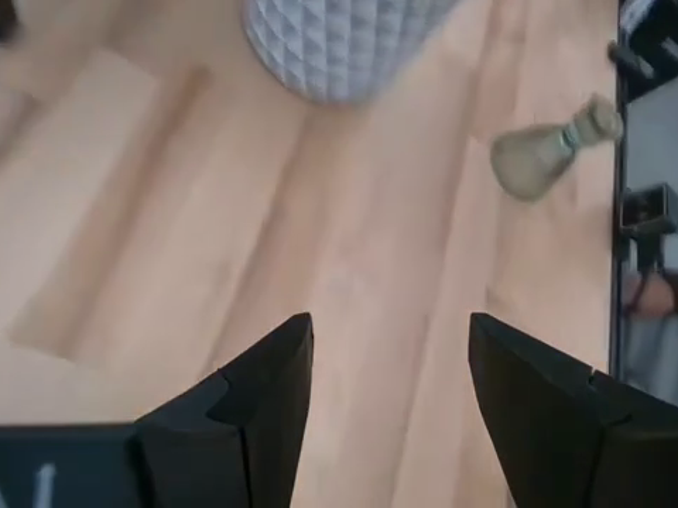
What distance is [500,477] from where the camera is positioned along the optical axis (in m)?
0.33

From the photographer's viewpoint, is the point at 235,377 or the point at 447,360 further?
the point at 447,360

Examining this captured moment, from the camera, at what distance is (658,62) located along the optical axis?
0.72 metres

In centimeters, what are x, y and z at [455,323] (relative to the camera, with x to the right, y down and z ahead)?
(8.9, 5.3, 34.5)

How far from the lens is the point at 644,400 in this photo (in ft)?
0.21

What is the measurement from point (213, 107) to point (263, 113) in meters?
0.03

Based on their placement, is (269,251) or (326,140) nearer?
(269,251)

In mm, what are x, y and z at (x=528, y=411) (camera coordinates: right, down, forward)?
(32, 26, 75)

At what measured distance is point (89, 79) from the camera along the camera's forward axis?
27.5 centimetres

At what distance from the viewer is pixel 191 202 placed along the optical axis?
281 millimetres

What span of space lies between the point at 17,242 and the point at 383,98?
0.27m

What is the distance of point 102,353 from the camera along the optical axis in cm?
23.9

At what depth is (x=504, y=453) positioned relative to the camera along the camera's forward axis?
84 mm

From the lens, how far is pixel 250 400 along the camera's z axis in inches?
2.59

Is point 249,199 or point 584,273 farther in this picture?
point 584,273

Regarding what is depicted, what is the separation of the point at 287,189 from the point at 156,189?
8.3cm

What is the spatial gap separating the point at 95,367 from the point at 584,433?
9.39 inches

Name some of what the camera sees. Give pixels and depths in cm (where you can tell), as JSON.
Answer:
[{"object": "greenish glass cup", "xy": [550, 141]}, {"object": "white patterned bowl", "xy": [336, 44], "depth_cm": 28.8}]
